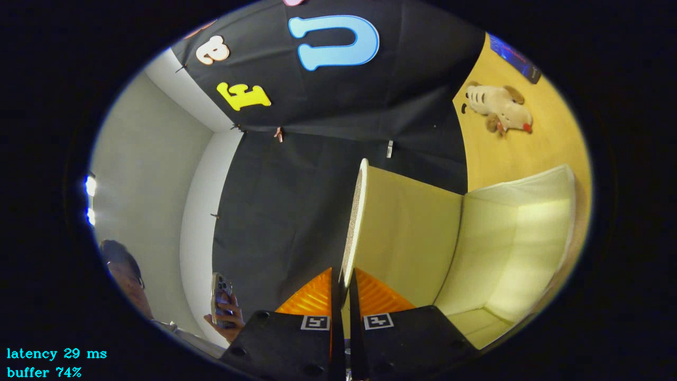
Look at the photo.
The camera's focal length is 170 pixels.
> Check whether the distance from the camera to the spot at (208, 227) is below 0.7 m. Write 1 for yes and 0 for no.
0
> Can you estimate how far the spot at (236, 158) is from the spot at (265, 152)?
~0.316 m
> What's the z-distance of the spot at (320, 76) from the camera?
~0.582 m
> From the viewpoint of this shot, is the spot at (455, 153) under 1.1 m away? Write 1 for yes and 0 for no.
1
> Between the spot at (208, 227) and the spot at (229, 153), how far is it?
~0.838 m
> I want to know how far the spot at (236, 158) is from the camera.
~1.180 m
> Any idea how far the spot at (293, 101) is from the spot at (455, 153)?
~0.932 m
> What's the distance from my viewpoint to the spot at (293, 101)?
~0.797 m
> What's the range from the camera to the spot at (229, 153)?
~1.385 m
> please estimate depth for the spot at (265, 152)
~1.112 m
